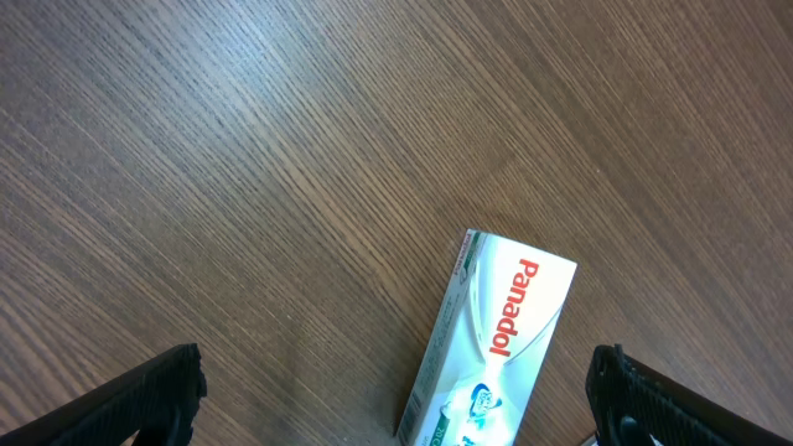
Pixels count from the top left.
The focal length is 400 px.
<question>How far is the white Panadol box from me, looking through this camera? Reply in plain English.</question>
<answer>That's 19.0 centimetres.</answer>
